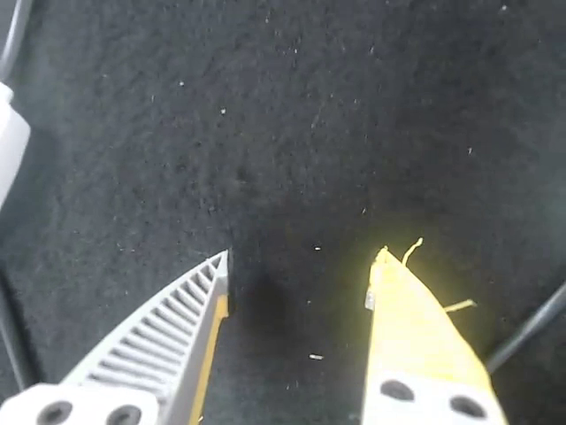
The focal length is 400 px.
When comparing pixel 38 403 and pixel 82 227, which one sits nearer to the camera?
pixel 38 403

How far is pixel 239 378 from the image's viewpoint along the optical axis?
12.8cm

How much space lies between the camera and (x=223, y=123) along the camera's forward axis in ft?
0.458

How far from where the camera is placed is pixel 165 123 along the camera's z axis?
14.1 centimetres

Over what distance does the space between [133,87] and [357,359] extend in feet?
0.390

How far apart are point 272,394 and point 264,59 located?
0.112 metres

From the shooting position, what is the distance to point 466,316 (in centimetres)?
12.7

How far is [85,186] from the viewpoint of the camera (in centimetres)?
13.8

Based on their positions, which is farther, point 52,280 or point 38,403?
point 52,280

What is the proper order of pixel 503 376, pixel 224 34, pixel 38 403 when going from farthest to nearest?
pixel 224 34 > pixel 503 376 > pixel 38 403

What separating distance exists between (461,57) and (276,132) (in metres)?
0.069

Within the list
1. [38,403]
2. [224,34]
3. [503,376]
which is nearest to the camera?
[38,403]

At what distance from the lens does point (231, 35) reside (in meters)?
0.144

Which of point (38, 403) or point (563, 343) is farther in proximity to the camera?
point (563, 343)

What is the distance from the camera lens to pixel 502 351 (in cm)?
12.5

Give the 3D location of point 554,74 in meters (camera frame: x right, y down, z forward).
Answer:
(0.096, -0.046, 0.137)

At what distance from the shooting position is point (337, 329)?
128mm

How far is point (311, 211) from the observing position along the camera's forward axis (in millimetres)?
134

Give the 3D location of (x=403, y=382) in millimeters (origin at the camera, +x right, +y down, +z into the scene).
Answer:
(25, 33, 77)

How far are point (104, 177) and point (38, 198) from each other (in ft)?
0.078

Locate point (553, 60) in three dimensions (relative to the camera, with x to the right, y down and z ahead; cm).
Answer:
(9.6, -5.1, 13.8)

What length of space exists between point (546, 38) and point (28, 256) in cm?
19.2

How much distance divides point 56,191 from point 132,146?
0.098 feet
